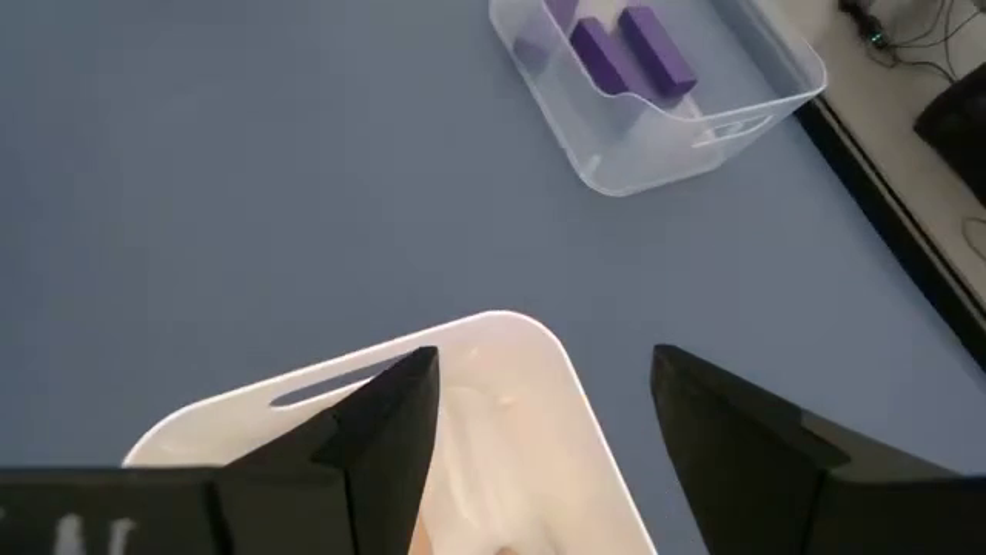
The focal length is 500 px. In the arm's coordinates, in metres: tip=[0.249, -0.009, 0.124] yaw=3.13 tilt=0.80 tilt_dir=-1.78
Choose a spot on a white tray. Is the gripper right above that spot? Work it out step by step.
White tray: pixel (509, 347)
Going straight down, the gripper lands at: (458, 436)
Gap right in the picture ≈ 0.010 m
Gap up in the picture ≈ 0.026 m
Picture right, in the arm's axes = (cos(yaw), sin(yaw)) = (cos(3.13), sin(3.13)) = (-1.000, 0.012)
Picture up, in the arm's axes = (-sin(yaw), cos(yaw)) = (-0.012, -1.000)
Move = gap right · picture right + gap up · picture up = 0.010 · (-1.000, 0.012) + 0.026 · (-0.012, -1.000) = (-0.010, -0.026) m
New position = tip + move = (0.249, -0.009) + (-0.010, -0.026) = (0.239, -0.035) m
Length of the move = √((-0.010)² + (-0.026)²) = 0.028 m
Lined up (within 0.02 m)? 0.028 ≥ 0.02, so no
